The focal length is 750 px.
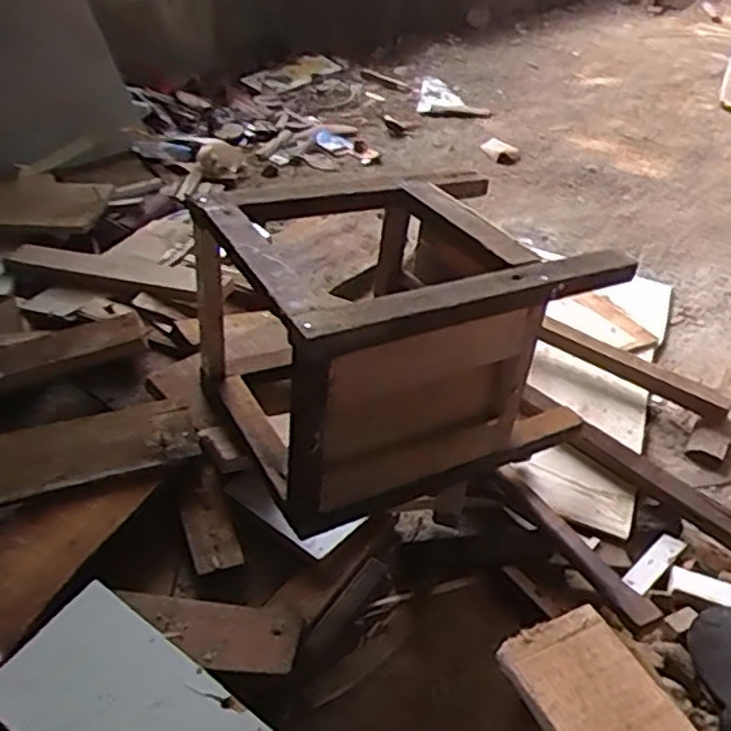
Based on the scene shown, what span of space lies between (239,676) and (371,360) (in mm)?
272

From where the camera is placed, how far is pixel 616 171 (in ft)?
4.949

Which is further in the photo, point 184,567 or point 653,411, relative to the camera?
point 653,411

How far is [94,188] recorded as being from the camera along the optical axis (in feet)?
3.967

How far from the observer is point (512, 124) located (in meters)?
1.685

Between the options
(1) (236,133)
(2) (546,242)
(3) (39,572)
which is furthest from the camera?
(1) (236,133)

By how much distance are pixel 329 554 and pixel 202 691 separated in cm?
17.1

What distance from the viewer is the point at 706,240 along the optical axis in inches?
50.19

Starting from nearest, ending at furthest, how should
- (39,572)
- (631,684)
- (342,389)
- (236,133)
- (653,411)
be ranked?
(631,684)
(342,389)
(39,572)
(653,411)
(236,133)

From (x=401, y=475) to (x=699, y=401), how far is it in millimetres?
467

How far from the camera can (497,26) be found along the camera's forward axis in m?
2.115

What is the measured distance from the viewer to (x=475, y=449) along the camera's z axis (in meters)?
0.720

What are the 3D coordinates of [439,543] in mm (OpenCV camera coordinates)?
(70, 168, 708)

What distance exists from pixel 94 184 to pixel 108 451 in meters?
0.642

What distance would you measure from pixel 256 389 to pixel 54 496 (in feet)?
0.768

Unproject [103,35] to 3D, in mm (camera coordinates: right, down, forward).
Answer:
(-525, -661, 1503)

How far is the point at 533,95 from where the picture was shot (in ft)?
5.957

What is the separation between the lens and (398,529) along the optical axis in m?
0.748

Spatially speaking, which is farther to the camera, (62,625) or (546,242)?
(546,242)

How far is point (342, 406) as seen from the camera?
1.935 ft

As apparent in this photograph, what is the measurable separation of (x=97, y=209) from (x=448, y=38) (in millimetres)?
1230

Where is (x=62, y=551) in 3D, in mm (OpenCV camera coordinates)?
(-269, 165, 665)

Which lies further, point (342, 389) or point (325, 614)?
point (325, 614)
